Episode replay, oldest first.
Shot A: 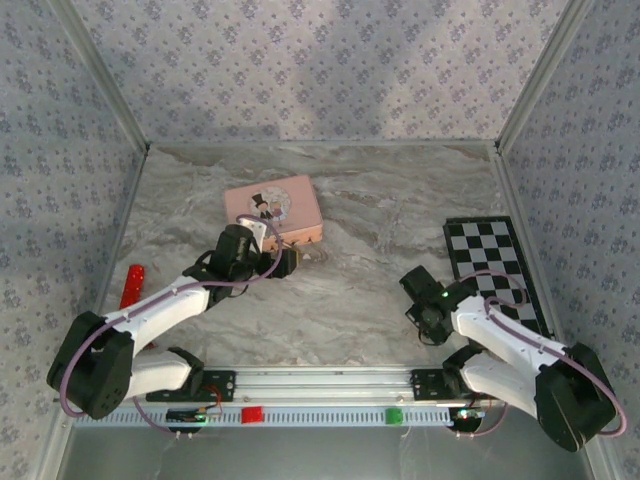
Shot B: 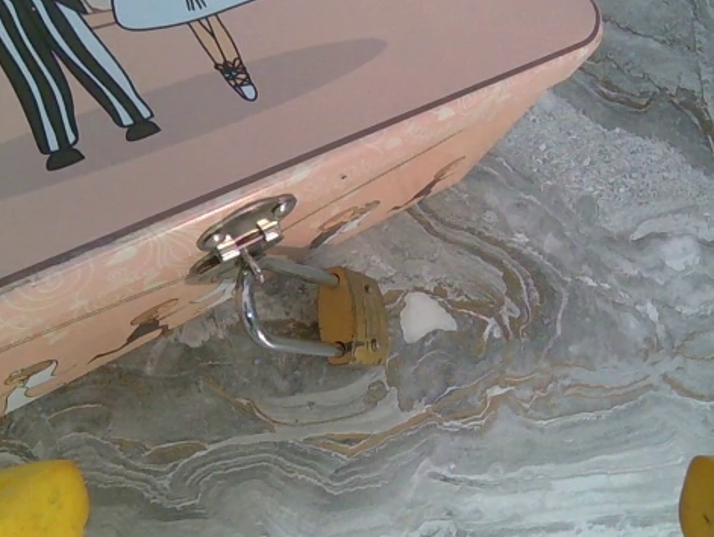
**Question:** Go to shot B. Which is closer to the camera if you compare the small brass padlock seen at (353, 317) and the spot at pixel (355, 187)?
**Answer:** Depth-wise, of the small brass padlock seen at (353, 317) and the spot at pixel (355, 187), the nearer is the spot at pixel (355, 187).

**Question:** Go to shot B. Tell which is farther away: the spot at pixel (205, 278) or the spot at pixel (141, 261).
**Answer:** Ranking the spot at pixel (205, 278) and the spot at pixel (141, 261) by depth, the farther comes out as the spot at pixel (205, 278).

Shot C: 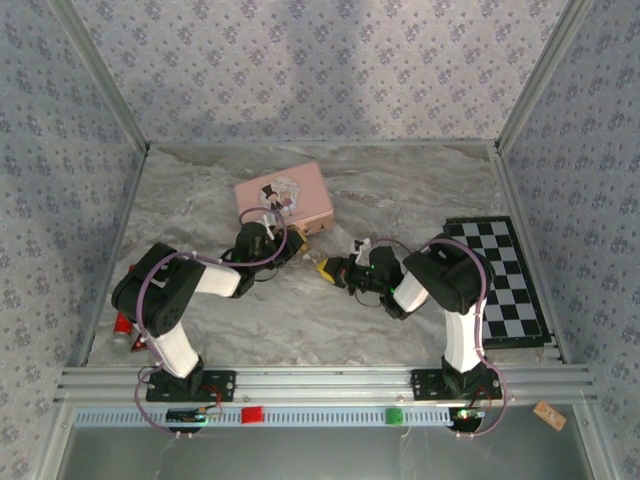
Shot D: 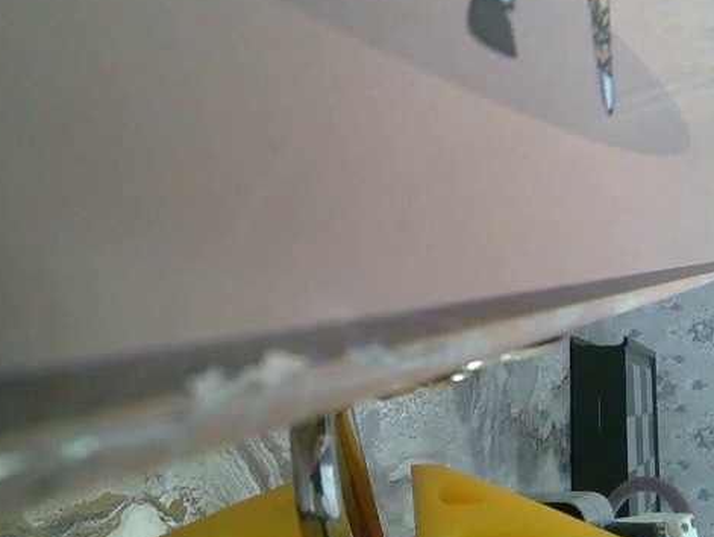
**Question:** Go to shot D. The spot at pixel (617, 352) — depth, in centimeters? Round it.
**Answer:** The spot at pixel (617, 352) appears at a camera distance of 44 centimetres.

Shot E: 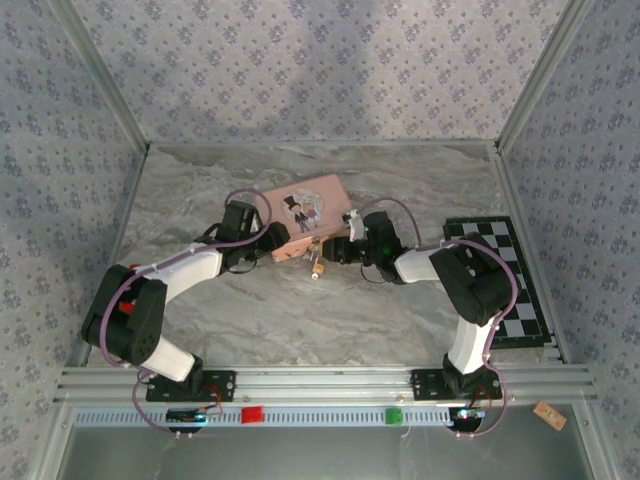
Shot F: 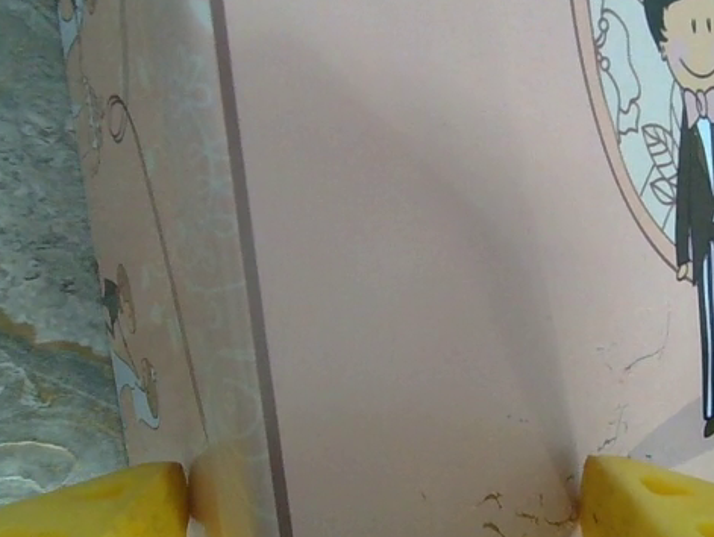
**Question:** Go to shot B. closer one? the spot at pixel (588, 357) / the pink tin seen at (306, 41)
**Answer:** Comparing how far the spot at pixel (588, 357) and the pink tin seen at (306, 41) are from the camera, the nearer is the pink tin seen at (306, 41).

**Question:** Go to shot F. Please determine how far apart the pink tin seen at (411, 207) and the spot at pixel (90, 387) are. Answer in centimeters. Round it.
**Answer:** The straight-line distance between the pink tin seen at (411, 207) and the spot at pixel (90, 387) is 9 centimetres.

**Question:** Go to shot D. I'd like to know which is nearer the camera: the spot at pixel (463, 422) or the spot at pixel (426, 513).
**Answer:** The nearer to the camera, of the spot at pixel (463, 422) and the spot at pixel (426, 513), is the spot at pixel (426, 513).

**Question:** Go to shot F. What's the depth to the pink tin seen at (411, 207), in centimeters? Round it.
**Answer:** The distance between the camera and the pink tin seen at (411, 207) comes out to 8 centimetres.

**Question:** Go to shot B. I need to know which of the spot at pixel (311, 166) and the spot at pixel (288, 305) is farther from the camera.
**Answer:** Given the spot at pixel (311, 166) and the spot at pixel (288, 305), the farther one from the lens is the spot at pixel (288, 305).

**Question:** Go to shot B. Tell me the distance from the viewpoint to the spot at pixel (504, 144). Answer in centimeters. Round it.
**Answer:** Relative to the camera, the spot at pixel (504, 144) sits at a depth of 25 centimetres.

